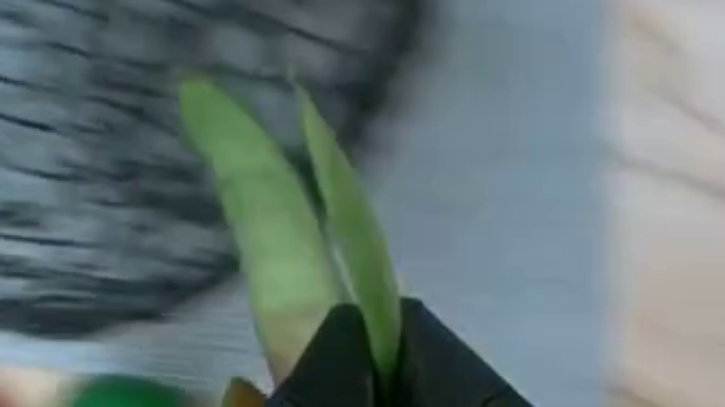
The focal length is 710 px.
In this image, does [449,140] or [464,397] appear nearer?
[464,397]

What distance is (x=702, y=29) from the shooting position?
10.84 inches

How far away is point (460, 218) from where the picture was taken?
312 millimetres

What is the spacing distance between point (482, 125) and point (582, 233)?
6.1 cm

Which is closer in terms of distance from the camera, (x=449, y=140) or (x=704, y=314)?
(x=704, y=314)

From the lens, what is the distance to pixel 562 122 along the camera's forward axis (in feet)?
0.968

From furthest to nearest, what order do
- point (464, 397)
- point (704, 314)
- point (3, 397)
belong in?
point (3, 397), point (704, 314), point (464, 397)

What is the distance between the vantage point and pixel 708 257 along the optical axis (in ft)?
0.878

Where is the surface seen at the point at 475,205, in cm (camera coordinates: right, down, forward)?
(4.7, 0.1, 30.9)

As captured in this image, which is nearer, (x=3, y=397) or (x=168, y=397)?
(x=168, y=397)

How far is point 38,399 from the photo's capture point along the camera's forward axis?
1.417ft

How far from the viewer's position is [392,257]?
1.068 ft

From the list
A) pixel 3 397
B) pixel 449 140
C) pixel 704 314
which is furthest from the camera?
pixel 3 397

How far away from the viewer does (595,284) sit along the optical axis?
285mm

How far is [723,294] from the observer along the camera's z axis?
26.4 cm

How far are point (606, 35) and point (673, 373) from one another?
0.428ft

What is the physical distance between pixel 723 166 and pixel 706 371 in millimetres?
73

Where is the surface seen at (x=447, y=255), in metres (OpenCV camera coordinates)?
(0.036, 0.023, 0.313)

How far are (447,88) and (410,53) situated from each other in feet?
0.083

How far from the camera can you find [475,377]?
0.080 m

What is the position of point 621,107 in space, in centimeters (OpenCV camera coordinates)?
(9.9, -3.7, 28.6)

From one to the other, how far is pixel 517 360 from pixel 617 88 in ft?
0.375

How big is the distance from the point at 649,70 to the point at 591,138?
0.032 m
